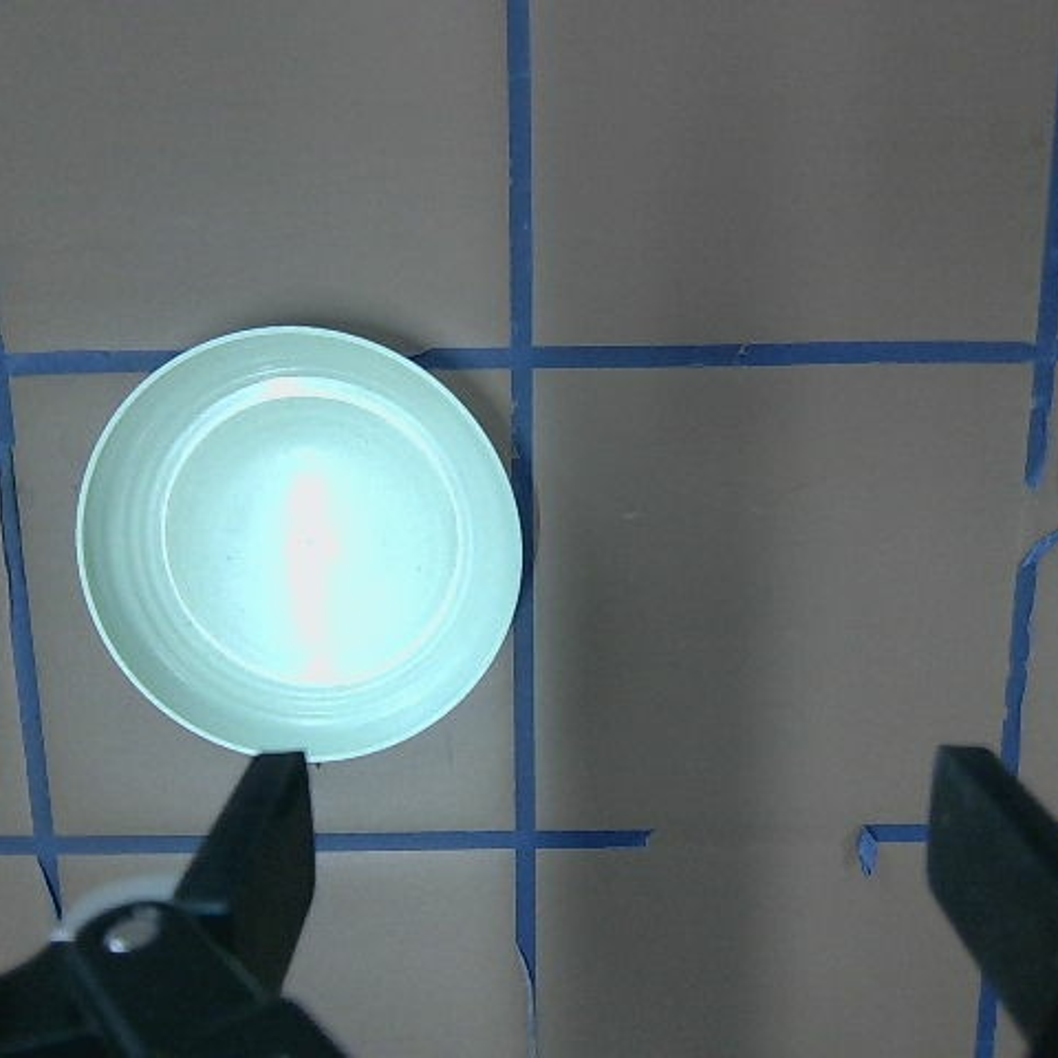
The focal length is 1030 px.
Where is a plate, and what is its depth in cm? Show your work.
Pixel: (298, 538)
Endpoints: (139, 386), (454, 701)
Span in pixels = √((454 - 139)² + (701 - 386)²) = 445 px
Real span ≈ 19.8 cm
Depth = focal length × real span / span in pixels = 1030 × 19.8 / 445 = 45.8 cm
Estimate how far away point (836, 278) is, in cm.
46.1
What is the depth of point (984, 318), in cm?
46.6
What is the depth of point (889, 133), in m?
0.450
